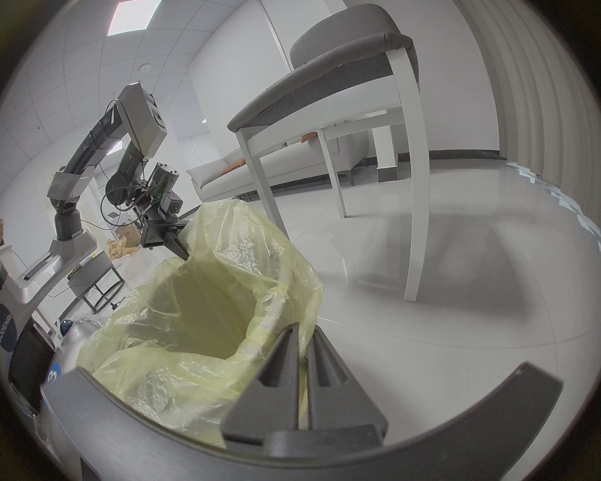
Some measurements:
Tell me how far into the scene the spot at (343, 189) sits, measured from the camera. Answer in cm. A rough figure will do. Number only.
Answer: 111
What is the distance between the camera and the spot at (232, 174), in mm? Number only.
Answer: 1766
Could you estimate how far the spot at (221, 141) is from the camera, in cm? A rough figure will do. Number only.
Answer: 253
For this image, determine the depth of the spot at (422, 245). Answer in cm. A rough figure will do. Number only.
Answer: 22
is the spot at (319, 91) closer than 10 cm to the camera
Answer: No
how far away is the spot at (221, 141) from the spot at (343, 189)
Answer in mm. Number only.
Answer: 2682
